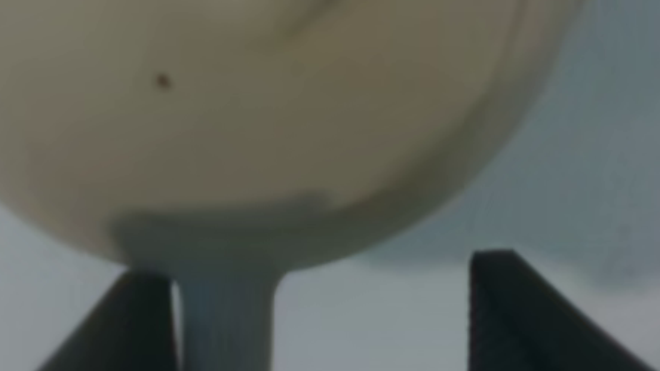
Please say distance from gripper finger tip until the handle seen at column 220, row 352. ~1.3 cm
